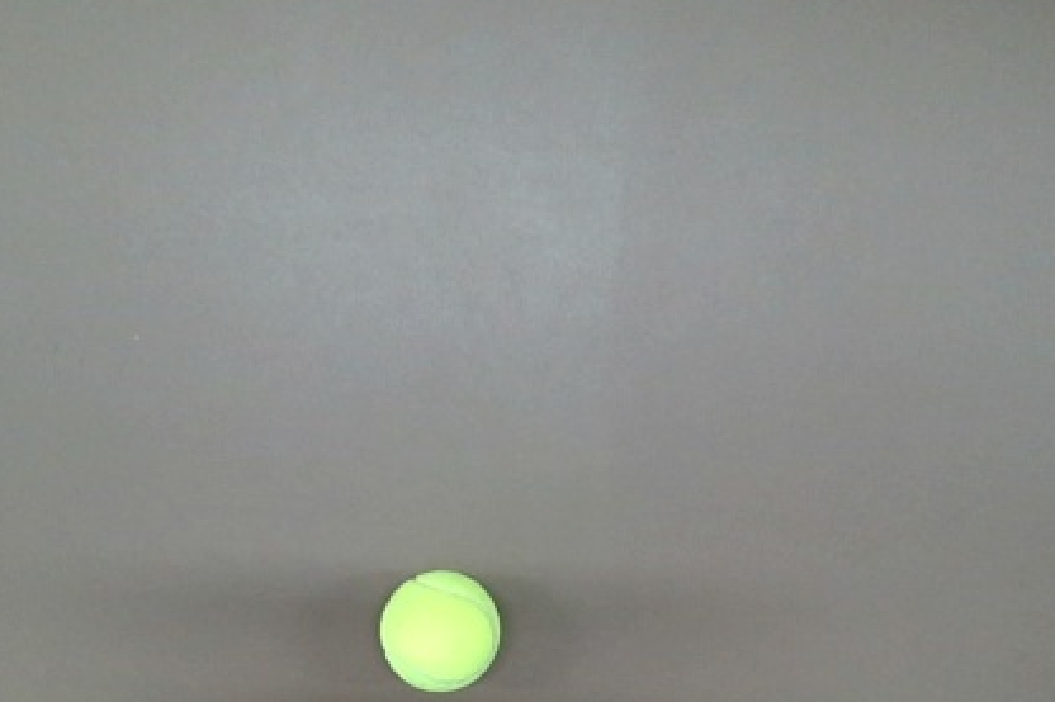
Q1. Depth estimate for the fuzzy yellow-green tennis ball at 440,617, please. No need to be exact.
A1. 50 centimeters

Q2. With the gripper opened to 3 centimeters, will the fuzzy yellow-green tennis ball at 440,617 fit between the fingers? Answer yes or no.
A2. no

